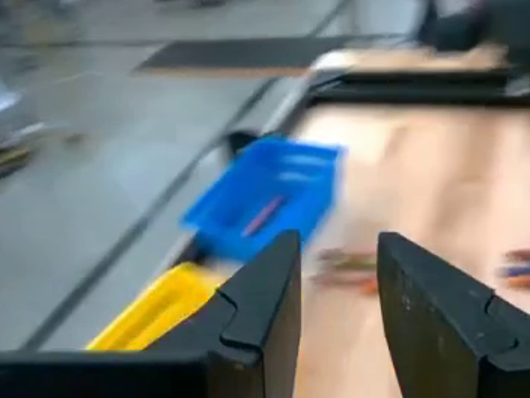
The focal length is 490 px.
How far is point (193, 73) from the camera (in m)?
3.13
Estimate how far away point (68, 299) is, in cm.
170.3
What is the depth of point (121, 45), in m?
3.87
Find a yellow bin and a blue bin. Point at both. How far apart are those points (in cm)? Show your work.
Yellow bin: at (179, 291), depth ≈ 43.2 cm
Blue bin: at (283, 169), depth ≈ 58.1 cm
Offset across the image ≈ 13.9 cm
Depth offset = 58.1 − 43.2 = 14.9 cm
Total distance = √(offset across the image² + depth offset²) = √(13.9² + 14.9²) = 20.4 cm
